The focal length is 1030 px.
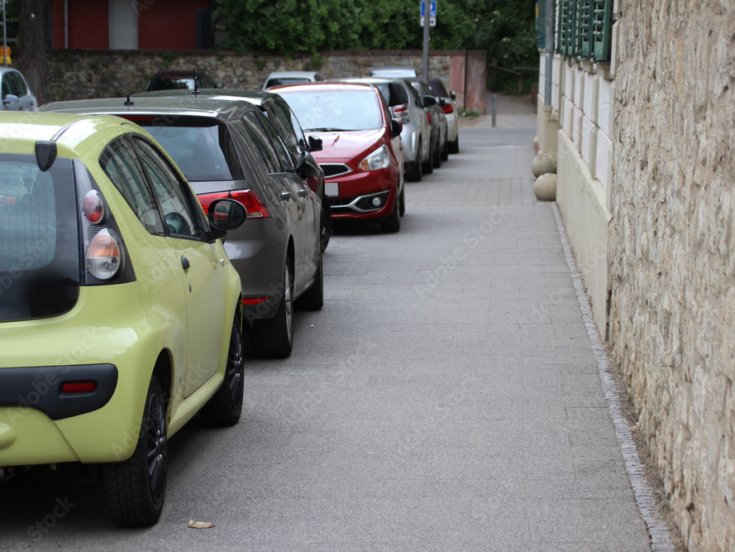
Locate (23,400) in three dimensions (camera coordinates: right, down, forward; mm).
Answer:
(-1208, 436, 3628)

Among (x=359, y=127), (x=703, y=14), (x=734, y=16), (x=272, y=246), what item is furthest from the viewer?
(x=359, y=127)

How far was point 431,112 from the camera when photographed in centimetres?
2176

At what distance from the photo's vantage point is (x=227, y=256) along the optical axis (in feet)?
19.6

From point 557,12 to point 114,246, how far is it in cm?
1464

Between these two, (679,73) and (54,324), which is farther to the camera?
(679,73)

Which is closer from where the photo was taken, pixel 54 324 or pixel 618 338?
pixel 54 324

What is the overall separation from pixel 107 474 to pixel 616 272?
4052 millimetres

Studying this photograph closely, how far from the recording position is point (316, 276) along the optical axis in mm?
8540

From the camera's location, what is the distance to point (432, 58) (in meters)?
40.1

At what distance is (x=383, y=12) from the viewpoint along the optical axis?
43843 mm

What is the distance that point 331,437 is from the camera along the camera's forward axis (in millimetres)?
5391

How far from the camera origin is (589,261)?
8935mm

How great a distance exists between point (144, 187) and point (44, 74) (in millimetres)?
30142

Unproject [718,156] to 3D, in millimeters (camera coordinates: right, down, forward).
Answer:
(1229, -420, 3618)

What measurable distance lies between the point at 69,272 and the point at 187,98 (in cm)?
379

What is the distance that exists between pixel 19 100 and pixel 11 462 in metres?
17.5

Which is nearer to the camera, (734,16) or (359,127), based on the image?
(734,16)

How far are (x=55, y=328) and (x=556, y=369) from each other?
3.84m

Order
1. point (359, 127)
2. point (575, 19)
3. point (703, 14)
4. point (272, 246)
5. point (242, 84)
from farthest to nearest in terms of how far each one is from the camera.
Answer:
point (242, 84) > point (359, 127) > point (575, 19) > point (272, 246) > point (703, 14)

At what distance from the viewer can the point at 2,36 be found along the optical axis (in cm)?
4783

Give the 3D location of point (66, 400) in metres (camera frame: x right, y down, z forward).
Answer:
(-1.07, 0.44, 3.67)

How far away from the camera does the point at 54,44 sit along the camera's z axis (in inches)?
1707
